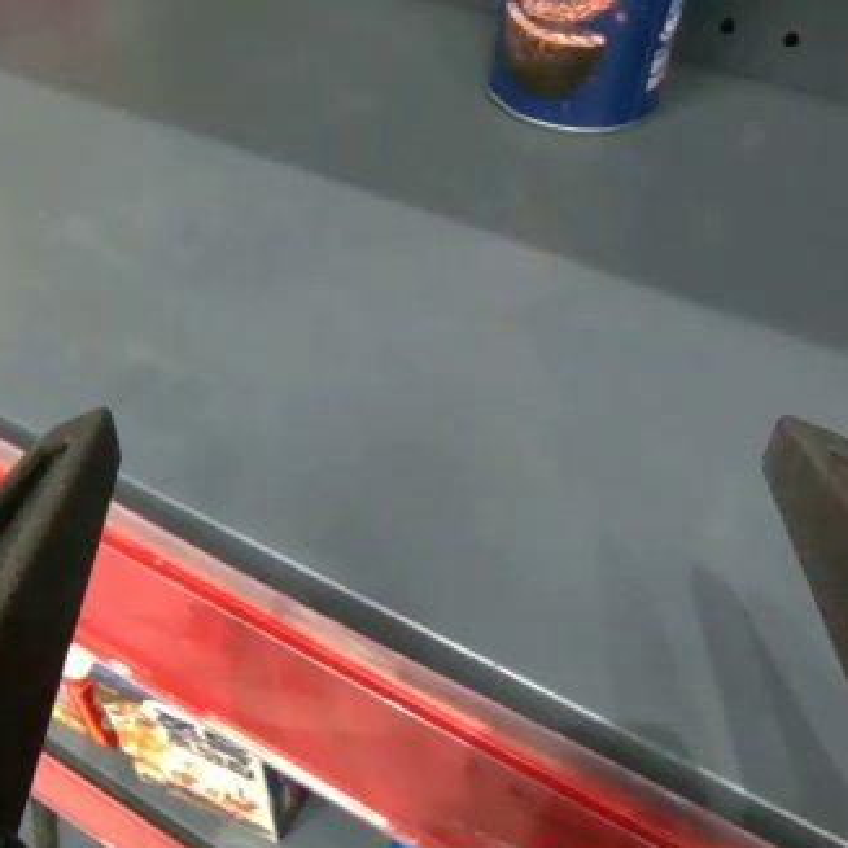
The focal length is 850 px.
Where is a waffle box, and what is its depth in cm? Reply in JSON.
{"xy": [193, 761], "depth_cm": 50.0}
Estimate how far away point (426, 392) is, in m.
0.24
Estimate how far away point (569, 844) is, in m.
0.18
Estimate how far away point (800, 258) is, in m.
0.28
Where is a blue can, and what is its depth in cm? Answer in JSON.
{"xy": [579, 73], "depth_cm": 30.8}
